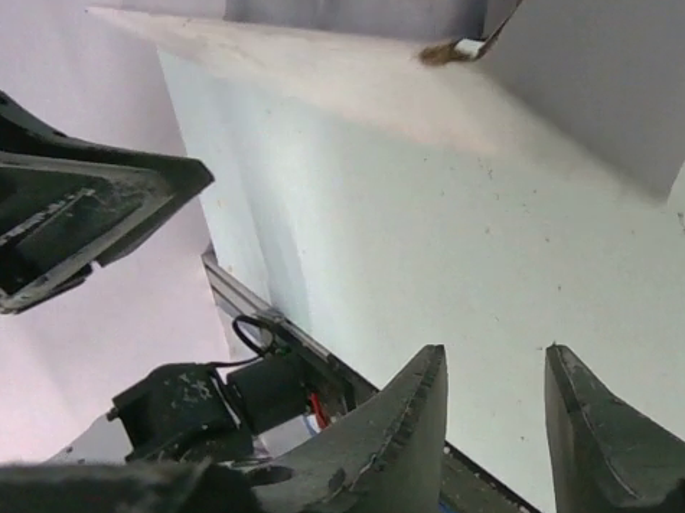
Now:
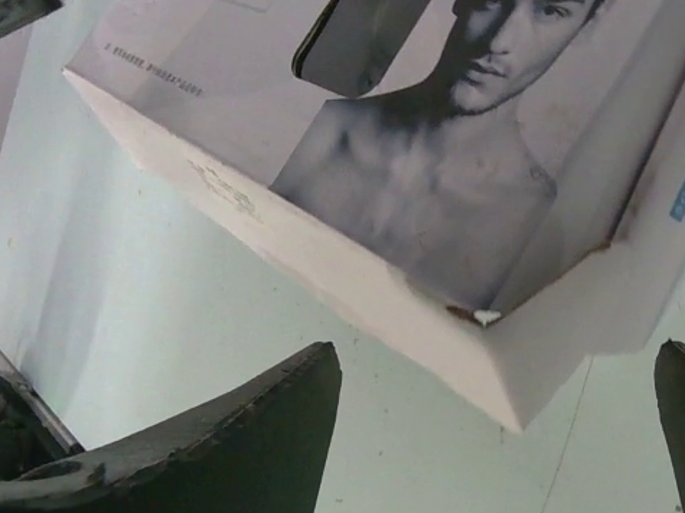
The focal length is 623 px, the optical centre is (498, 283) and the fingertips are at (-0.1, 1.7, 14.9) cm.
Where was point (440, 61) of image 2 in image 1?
out of view
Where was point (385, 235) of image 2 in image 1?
out of view
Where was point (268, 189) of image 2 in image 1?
[228, 20]
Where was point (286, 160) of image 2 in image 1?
out of view
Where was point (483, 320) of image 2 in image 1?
[472, 51]
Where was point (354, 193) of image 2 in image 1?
out of view
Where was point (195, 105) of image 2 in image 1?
out of view
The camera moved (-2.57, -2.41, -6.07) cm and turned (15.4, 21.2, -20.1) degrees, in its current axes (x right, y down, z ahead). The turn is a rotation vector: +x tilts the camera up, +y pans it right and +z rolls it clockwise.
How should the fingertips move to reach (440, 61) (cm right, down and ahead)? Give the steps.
Match in image 1: out of view, so can't triangulate
Estimated depth ≈ 18.0 cm
Right of the camera = (x - centre x) · depth / focal length = (440 - 498) · 18.0 / 623 = -1.7 cm
Down from the camera = (y - centre y) · depth / focal length = (61 - 283) · 18.0 / 623 = -6.4 cm
Offset = (right, down, depth) - fingertips = (-1.7, -6.4, 18.0) - (-0.1, 1.7, 14.9) = (-1.6, -8.1, 3.1) cm
Between the fingers? no
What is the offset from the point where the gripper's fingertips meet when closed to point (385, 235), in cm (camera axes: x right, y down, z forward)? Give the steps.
Match in image 1: out of view, so can't triangulate
Estimated depth ≈ 16.8 cm
Right of the camera = (x - centre x) · depth / focal length = (385 - 498) · 16.8 / 623 = -3.0 cm
Down from the camera = (y - centre y) · depth / focal length = (235 - 283) · 16.8 / 623 = -1.3 cm
Offset = (right, down, depth) - fingertips = (-3.0, -1.3, 16.8) - (-0.1, 1.7, 14.9) = (-2.9, -3.0, 1.9) cm
Between the fingers? no
